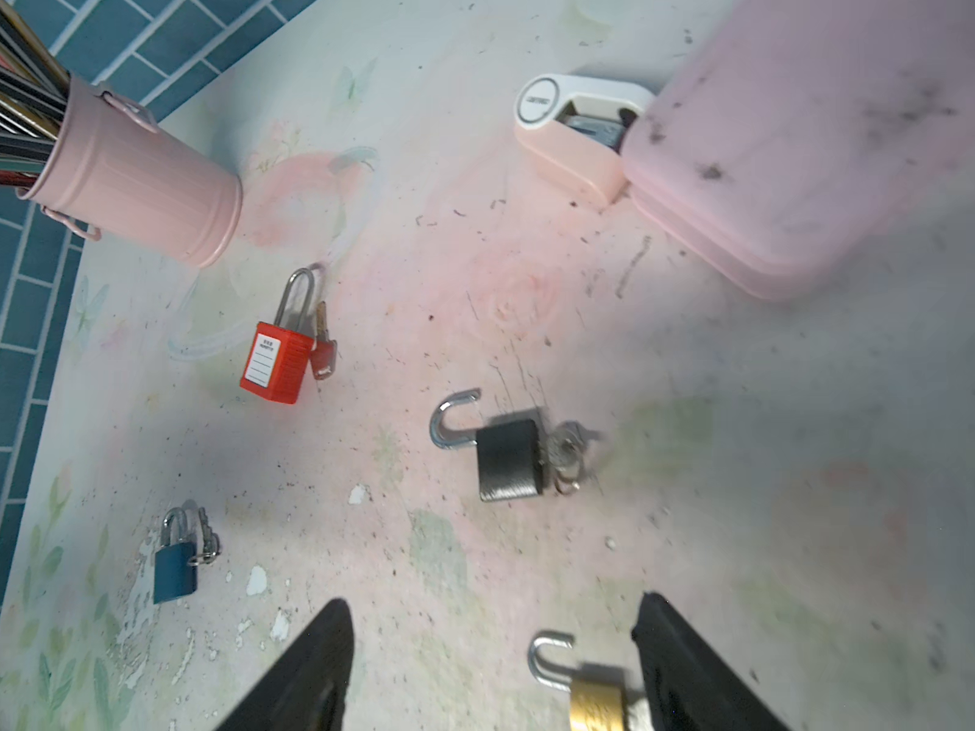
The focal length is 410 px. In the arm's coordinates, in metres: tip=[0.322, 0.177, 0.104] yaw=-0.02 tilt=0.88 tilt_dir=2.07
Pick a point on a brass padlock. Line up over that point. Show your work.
Brass padlock: at (598, 699)
Where the gripper would land: (596, 566)
Gap right in the image ≈ -0.001 m
Gap up in the image ≈ -0.043 m
Image right, in the arm's axes = (cos(yaw), sin(yaw)) = (cos(-0.02), sin(-0.02)) = (1.000, -0.020)
Image up, in the arm's axes = (-sin(yaw), cos(yaw)) = (0.020, 1.000)
Move = gap right × image right + gap up × image up = -0.001 × (1.000, -0.020) + (-0.043) × (0.020, 1.000) = (-0.002, -0.043) m
Goal = tip + move = (0.322, 0.177) + (-0.002, -0.043) = (0.320, 0.134) m
Length of the move = √((-0.002)² + (-0.043)²) = 0.043 m
Lined up before the move (within 0.02 m)? 0.043 ≥ 0.02, so no
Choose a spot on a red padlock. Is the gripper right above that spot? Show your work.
Red padlock: at (281, 348)
Where the gripper would land: (596, 566)
Gap right in the image ≈ -0.192 m
Gap up in the image ≈ 0.114 m
Image right, in the arm's axes = (cos(yaw), sin(yaw)) = (cos(-0.02), sin(-0.02)) = (1.000, -0.020)
Image up, in the arm's axes = (-sin(yaw), cos(yaw)) = (0.020, 1.000)
Move = gap right × image right + gap up × image up = -0.192 × (1.000, -0.020) + 0.114 × (0.020, 1.000) = (-0.190, 0.118) m
Goal = tip + move = (0.322, 0.177) + (-0.190, 0.118) = (0.132, 0.295) m
Length of the move = √((-0.190)² + 0.118²) = 0.224 m
Lined up (within 0.02 m)? 0.224 ≥ 0.02, so no
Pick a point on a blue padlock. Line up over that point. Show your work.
Blue padlock: at (175, 567)
Where the gripper would land: (596, 566)
Gap right in the image ≈ -0.306 m
Gap up in the image ≈ -0.019 m
Image right, in the arm's axes = (cos(yaw), sin(yaw)) = (cos(-0.02), sin(-0.02)) = (1.000, -0.020)
Image up, in the arm's axes = (-sin(yaw), cos(yaw)) = (0.020, 1.000)
Move = gap right × image right + gap up × image up = -0.306 × (1.000, -0.020) + (-0.019) × (0.020, 1.000) = (-0.306, -0.013) m
Goal = tip + move = (0.322, 0.177) + (-0.306, -0.013) = (0.016, 0.164) m
Length of the move = √((-0.306)² + (-0.013)²) = 0.306 m
Lined up before the move (within 0.02 m)? 0.306 ≥ 0.02, so no
